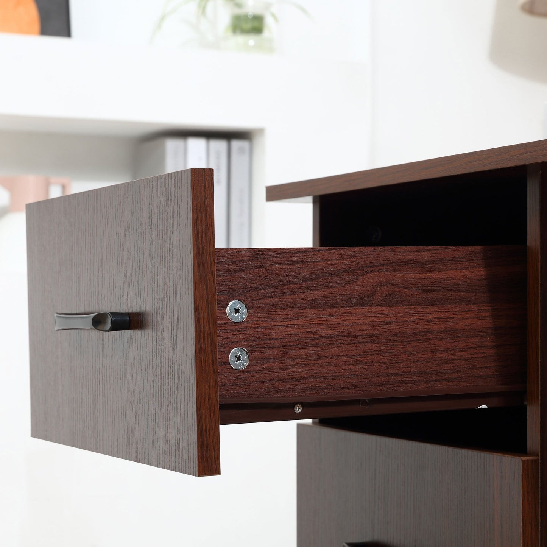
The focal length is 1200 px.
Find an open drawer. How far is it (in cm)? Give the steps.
Location: (279, 337)
Opposite edges: (30, 318), (524, 334)
Apparent size = sqrt((524 - 30)^2 + (334 - 318)^2) = 494 px
Actual size: about 36.3 cm
Depth = focal length * actual size / apparent size = 1200 * 36.3 / 494 = 88.2 cm
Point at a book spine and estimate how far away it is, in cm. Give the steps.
Location: (219, 187)
Opposite edges: (217, 138), (222, 247)
Apparent size = sqrt((222 - 217)^2 + (247 - 138)^2) = 109 px
Actual size: about 16.5 cm
Depth = focal length * actual size / apparent size = 1200 * 16.5 / 109 = 181.7 cm
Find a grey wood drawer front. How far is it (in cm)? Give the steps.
Location: (145, 360)
Opposite edges: (121, 185), (136, 460)
Apparent size = sqrt((136 - 121)^2 + (460 - 185)^2) = 275 px
Actual size: about 19.9 cm
Depth = focal length * actual size / apparent size = 1200 * 19.9 / 275 = 86.8 cm
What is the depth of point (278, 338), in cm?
86.4
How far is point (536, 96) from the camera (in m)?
1.456
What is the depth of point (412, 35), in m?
1.824
